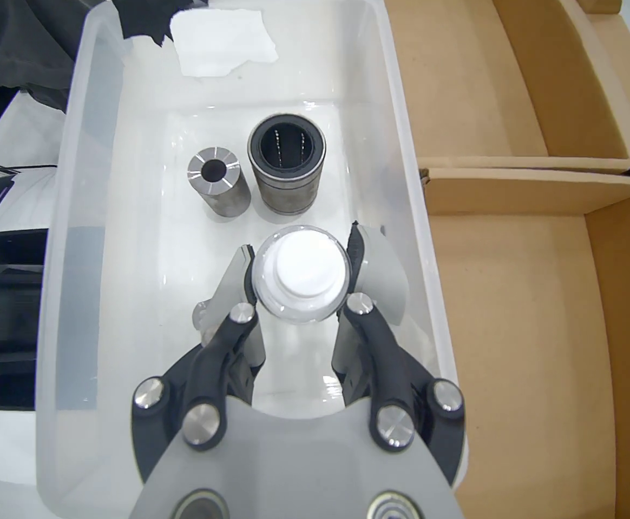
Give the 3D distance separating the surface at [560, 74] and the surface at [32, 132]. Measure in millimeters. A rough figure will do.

1372 mm

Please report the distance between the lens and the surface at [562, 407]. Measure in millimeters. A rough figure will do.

214 mm

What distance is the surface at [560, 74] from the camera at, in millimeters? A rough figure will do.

226 mm

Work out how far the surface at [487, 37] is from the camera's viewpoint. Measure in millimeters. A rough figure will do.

272 mm

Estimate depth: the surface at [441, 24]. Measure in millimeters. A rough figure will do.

271 mm

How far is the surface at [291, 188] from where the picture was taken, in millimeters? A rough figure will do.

171 mm

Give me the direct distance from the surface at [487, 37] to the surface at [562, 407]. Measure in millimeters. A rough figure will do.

393 mm

